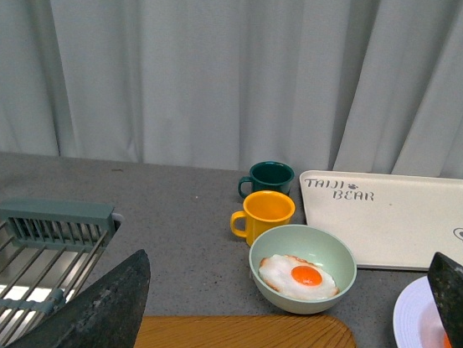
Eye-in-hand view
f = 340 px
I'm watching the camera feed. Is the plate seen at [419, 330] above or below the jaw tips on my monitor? The plate seen at [419, 330] appears below the jaw tips in the frame.
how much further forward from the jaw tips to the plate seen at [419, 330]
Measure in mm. About 174 millimetres along the axis.
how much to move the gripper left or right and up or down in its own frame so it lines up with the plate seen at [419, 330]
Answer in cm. To center the plate seen at [419, 330] on the tool axis, the gripper moves 17.6 centimetres right and 24.9 centimetres down.
